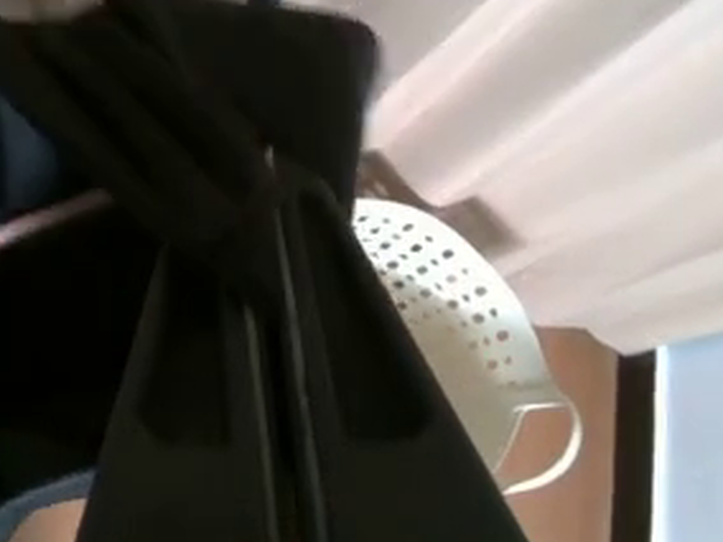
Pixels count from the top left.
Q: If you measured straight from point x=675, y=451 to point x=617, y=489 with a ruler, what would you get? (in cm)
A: The distance is about 12.2 cm.
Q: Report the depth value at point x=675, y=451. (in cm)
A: Estimated at 137.3 cm.
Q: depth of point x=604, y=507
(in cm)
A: It's roughly 145.7 cm from the lens.
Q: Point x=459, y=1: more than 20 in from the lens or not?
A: Yes
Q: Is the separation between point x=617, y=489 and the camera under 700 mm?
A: No
